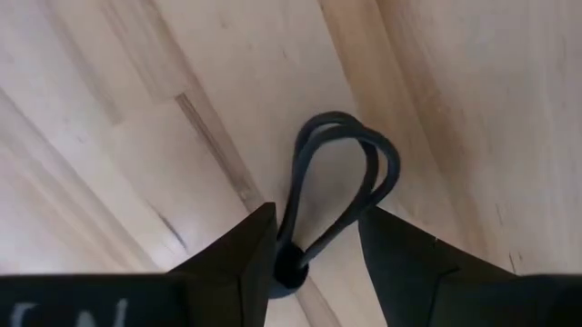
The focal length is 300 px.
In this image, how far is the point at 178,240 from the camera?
0.125 metres

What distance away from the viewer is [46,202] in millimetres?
126

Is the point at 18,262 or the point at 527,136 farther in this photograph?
the point at 18,262

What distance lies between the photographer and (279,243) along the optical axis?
10.9cm

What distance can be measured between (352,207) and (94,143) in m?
0.096

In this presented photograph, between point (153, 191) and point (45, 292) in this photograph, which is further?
point (153, 191)

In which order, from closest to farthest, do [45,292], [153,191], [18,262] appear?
[45,292]
[153,191]
[18,262]

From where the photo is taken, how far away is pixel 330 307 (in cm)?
13.3

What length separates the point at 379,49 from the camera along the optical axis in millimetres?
77

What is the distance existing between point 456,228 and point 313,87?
7.0 cm

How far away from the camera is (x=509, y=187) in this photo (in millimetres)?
92

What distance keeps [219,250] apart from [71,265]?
0.127m

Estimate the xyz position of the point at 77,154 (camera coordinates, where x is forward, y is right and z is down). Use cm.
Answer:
(11.0, -8.2, -0.4)

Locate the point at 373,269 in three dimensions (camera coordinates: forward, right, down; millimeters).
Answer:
(93, 25, 32)

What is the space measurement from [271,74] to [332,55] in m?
0.018

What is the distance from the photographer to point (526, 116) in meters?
0.080

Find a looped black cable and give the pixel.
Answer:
(341, 185)

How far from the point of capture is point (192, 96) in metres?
0.092
